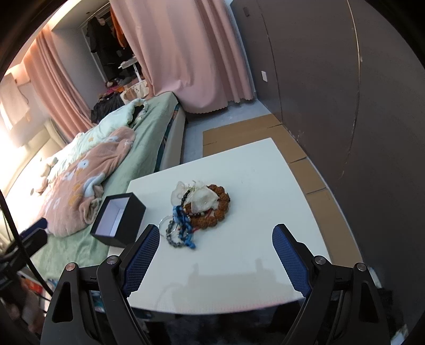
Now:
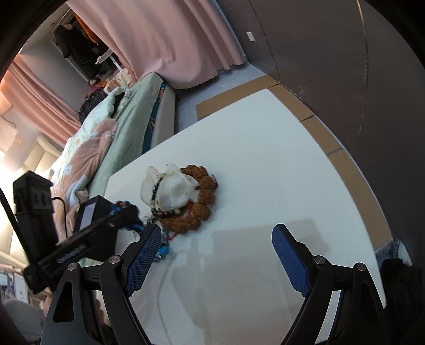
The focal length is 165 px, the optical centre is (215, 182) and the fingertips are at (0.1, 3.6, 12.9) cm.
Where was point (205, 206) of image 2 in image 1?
[223, 212]
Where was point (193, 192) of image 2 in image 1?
[215, 202]
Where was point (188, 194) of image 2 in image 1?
[212, 203]
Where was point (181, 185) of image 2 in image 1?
[208, 196]
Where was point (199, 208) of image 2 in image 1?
[219, 212]
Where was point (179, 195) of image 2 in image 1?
[204, 203]
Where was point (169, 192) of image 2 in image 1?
[198, 200]
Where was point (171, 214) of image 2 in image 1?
[198, 215]
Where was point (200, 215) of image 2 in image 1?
[219, 216]
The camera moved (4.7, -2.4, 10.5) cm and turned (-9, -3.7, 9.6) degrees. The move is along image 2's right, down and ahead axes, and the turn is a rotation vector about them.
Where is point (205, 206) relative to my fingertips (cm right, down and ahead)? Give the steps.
In image 1: (223, 212)
Lens distortion: small
With the camera's turn undone = (223, 212) rotated by (9, 3.7, -9.6) degrees = (236, 183)
Shift in x = 236 − 205 = 31 px
Pixels from centre = 236 − 215 = 21 px
Depth = (focal length × move right − pixels from centre × move ahead) / shift = (165 × 4.7 − 21 × 10.5) / 31 = (775.5 − 220.5) / 31 = 555 / 31 = 17.9 cm
Right of the camera = (x − centre x) × depth / focal length = (205 − 215) × 17.9 / 165 = -1.1 cm
Down from the camera = (y − centre y) × depth / focal length = (206 − 182) × 17.9 / 165 = 2.6 cm
From the fingertips = (right, down, depth) − fingertips = (-1.1, 2.6, 17.9) − (0.1, 3.6, 12.9) = (-1.2, -1.0, 5.0) cm
Between the fingers? no
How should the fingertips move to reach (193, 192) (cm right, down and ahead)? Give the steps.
In image 1: (215, 202)
Lens distortion: small
With the camera's turn undone = (215, 202) rotated by (9, 3.7, -9.6) degrees = (227, 175)
Shift in x = 227 − 193 = 34 px
Pixels from centre = 227 − 215 = 12 px
Depth = (focal length × move right − pixels from centre × move ahead) / shift = (165 × 4.7 − 12 × 10.5) / 34 = (775.5 − 126) / 34 = 649.5 / 34 = 19.1 cm
Right of the camera = (x − centre x) × depth / focal length = (193 − 215) × 19.1 / 165 = -2.5 cm
Down from the camera = (y − centre y) × depth / focal length = (192 − 182) × 19.1 / 165 = 1.2 cm
From the fingertips = (right, down, depth) − fingertips = (-2.5, 1.2, 19.1) − (0.1, 3.6, 12.9) = (-2.6, -2.4, 6.2) cm
Between the fingers? no
